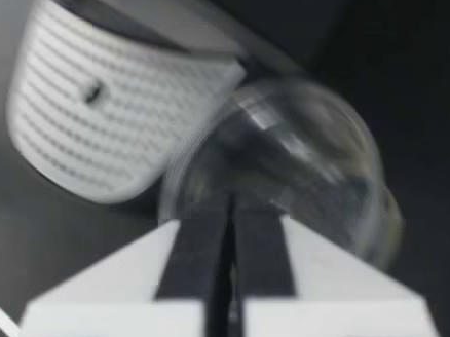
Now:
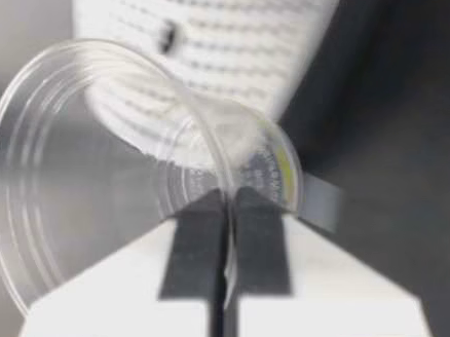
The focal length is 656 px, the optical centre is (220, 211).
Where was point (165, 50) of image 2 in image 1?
[89, 101]
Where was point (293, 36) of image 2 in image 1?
[193, 111]
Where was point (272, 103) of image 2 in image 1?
[166, 158]
